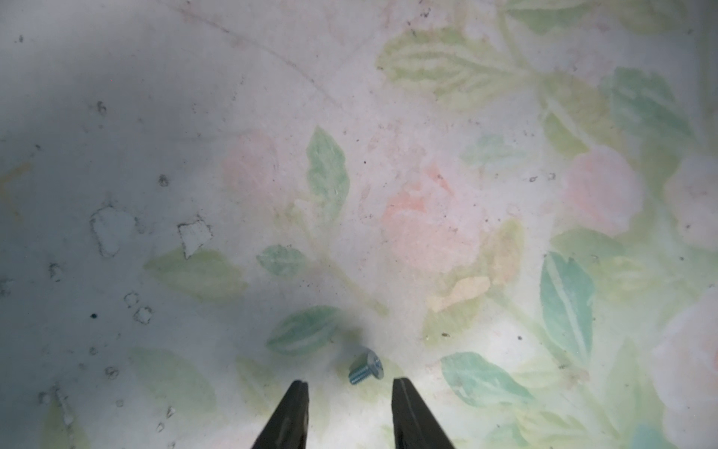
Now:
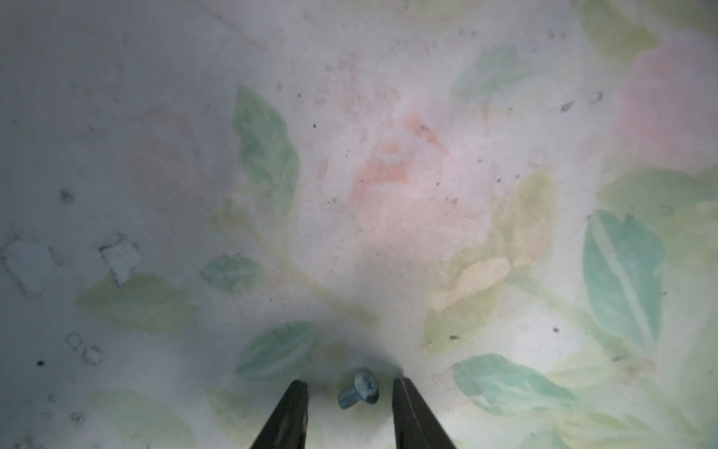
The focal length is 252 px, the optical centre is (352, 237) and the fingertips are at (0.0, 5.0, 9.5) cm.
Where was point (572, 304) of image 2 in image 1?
[532, 318]
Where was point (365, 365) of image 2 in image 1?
[374, 350]
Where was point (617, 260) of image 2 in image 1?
[563, 290]
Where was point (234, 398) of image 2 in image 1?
[259, 368]
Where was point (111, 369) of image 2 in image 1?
[157, 329]
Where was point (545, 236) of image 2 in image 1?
[515, 264]
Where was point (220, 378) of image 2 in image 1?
[250, 348]
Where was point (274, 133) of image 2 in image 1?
[335, 162]
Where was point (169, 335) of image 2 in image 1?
[217, 305]
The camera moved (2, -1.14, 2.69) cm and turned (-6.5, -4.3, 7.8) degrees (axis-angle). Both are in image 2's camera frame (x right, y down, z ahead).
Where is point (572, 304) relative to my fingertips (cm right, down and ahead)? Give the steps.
In image 1: (532, 318)
Lens distortion: small
Without the rotation = (532, 318) rotated by (6.5, 4.3, -7.8) degrees = (565, 264)
Parallax in y = 264 - 304 = -40 px
Pixels from centre = 264 - 237 = 27 px
Depth = (focal length · move down - pixels from centre · move ahead) / parallax = (252 · (-1.14) - 27 · 2.69) / (-40) = (-287.28 - 72.63) / (-40) = -359.91 / (-40) = 9.0 cm
Right of the camera ≈ 7.9 cm
Down from the camera ≈ 2.2 cm
Offset = (right, down, depth) - fingertips = (7.9, 2.2, 9.0) - (0.0, 5.0, 9.5) = (7.9, -2.8, -0.5) cm
Between the fingers? no
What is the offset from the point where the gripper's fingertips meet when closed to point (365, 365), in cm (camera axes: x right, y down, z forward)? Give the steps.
In image 1: (374, 350)
Lens distortion: small
Without the rotation = (374, 350) rotated by (6.5, 4.3, -7.8) degrees = (405, 313)
Parallax in y = 313 - 365 = -52 px
Pixels from centre = 313 - 237 = 76 px
Depth = (focal length · move down - pixels from centre · move ahead) / parallax = (252 · (-1.14) - 76 · 2.69) / (-52) = (-287.28 - 204.44) / (-52) = -491.72 / (-52) = 9.5 cm
Right of the camera ≈ 0.5 cm
Down from the camera ≈ 4.5 cm
Offset = (right, down, depth) - fingertips = (0.5, 4.5, 9.5) - (0.0, 5.0, 9.5) = (0.5, -0.5, 0.0) cm
Between the fingers? yes
